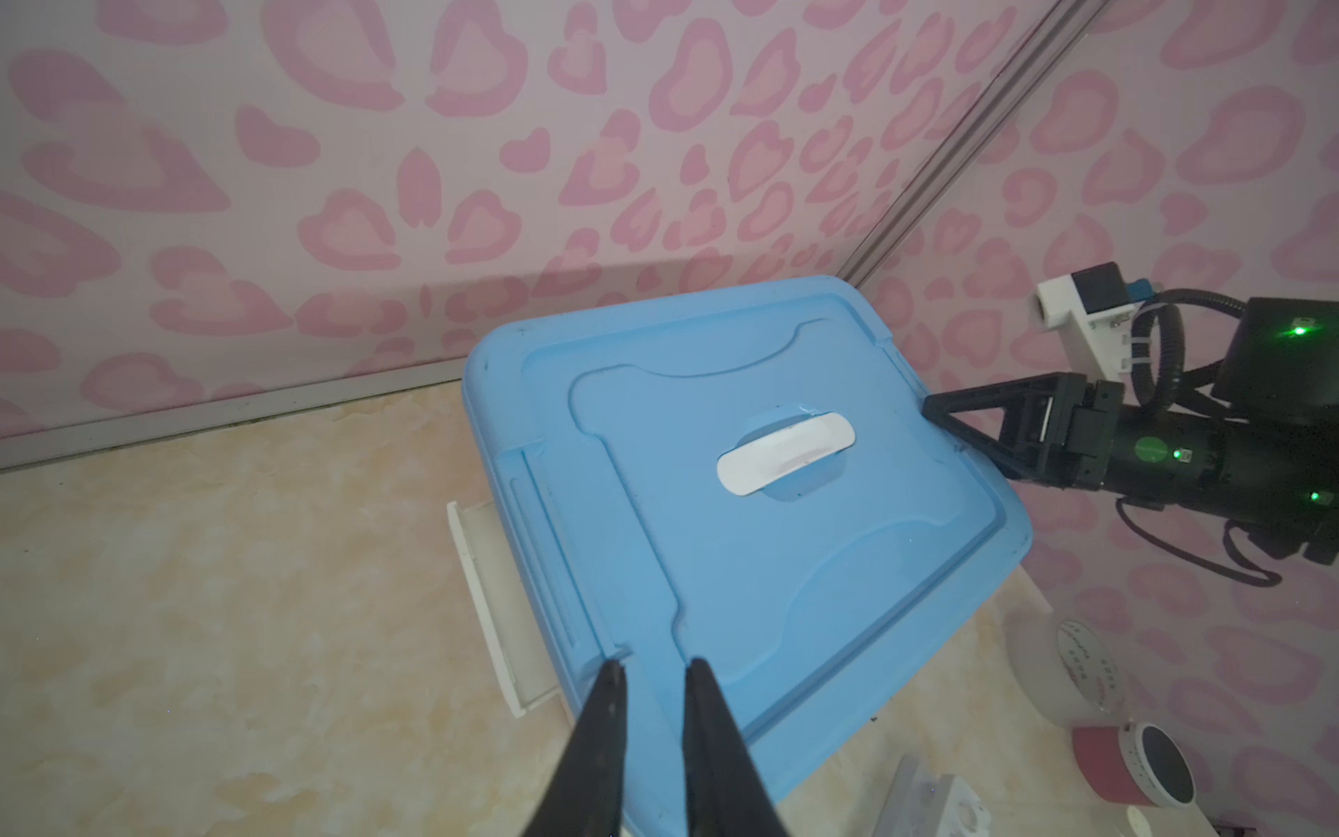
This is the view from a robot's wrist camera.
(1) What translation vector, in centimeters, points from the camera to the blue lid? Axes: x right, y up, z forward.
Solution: (8.3, -8.0, 24.1)
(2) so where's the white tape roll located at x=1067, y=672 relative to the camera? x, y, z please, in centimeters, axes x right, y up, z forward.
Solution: (40.1, -23.0, 44.9)
